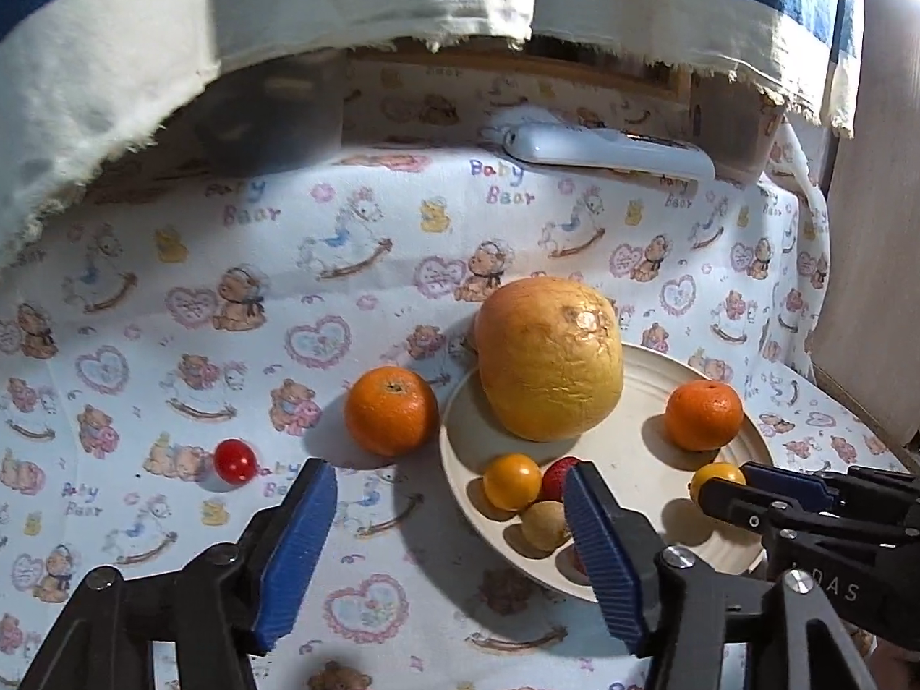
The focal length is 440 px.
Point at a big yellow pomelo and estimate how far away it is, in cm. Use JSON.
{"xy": [547, 337], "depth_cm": 19.6}
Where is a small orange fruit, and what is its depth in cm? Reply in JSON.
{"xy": [390, 409], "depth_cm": 22.0}
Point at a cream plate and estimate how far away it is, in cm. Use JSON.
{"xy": [643, 468], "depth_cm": 22.8}
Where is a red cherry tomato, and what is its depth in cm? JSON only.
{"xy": [237, 468], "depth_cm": 20.7}
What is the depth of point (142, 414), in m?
0.216
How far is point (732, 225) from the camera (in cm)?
29.3
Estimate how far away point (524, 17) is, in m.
0.138
